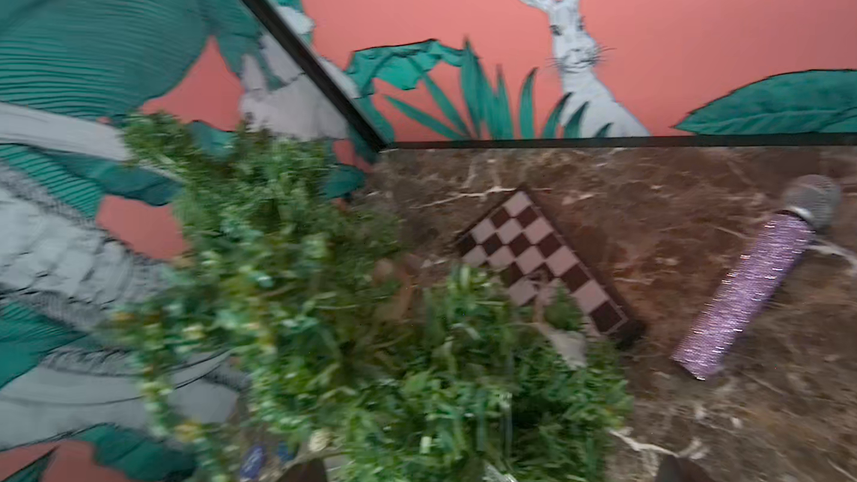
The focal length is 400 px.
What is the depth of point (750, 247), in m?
0.429
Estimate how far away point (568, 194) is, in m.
0.614
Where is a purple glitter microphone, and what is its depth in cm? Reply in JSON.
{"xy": [812, 197], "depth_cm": 40.8}
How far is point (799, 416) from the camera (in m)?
0.366
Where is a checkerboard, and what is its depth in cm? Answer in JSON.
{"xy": [515, 242], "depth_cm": 57.6}
